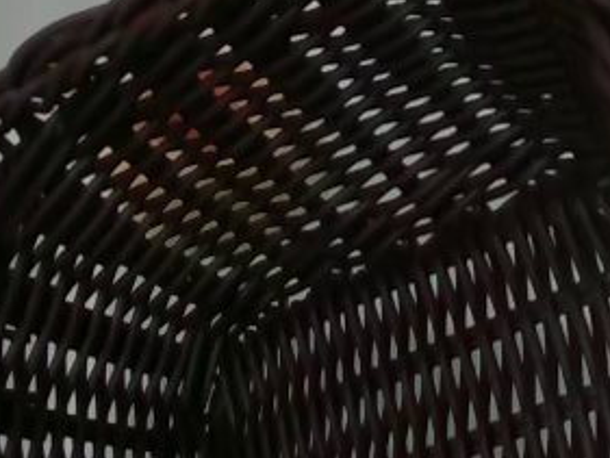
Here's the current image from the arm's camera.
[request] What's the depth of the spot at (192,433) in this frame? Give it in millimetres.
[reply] About 336 mm.
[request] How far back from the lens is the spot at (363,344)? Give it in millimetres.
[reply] About 329 mm.
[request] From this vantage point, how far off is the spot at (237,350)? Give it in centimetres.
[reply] About 34.5 cm.
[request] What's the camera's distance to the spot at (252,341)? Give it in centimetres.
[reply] About 34.4 cm.
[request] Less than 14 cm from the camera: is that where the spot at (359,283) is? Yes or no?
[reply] No.
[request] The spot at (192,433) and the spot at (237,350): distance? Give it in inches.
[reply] About 1.0 in.
